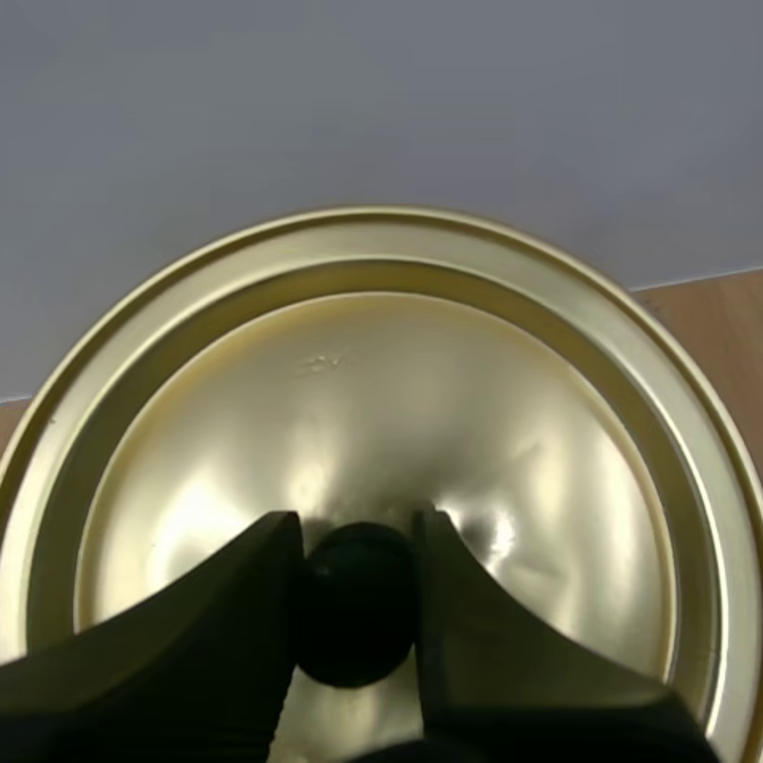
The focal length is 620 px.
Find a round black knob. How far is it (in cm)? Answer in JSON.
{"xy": [358, 620], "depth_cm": 11.5}
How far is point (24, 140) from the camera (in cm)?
16.3
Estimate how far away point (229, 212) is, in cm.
20.6
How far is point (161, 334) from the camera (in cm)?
14.0
